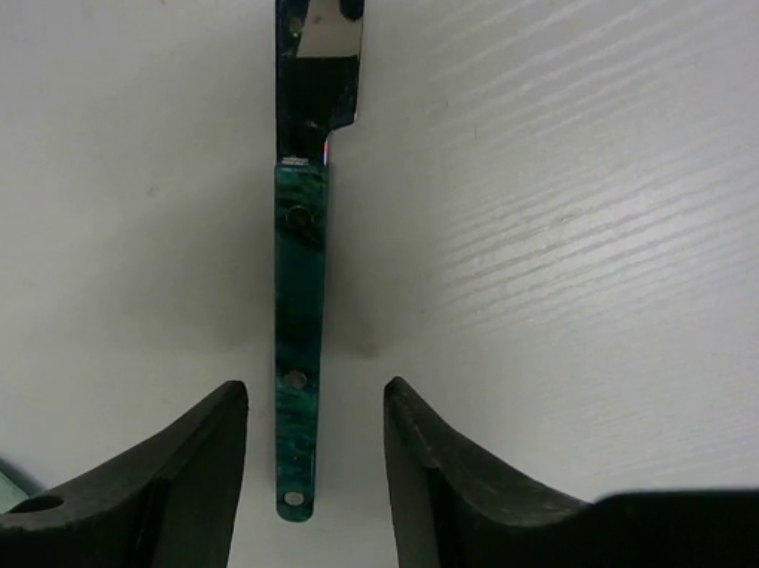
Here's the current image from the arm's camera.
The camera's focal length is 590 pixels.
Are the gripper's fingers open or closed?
Open
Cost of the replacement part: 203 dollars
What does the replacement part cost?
The replacement part costs 203 dollars.
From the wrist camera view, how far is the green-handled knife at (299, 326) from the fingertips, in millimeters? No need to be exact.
About 17 millimetres.
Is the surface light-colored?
Yes, the surface is a pale whitish grey.
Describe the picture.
A knife with a marbled green handle lies on a pale surface, with its handle between the two dark fingers of a gripper.
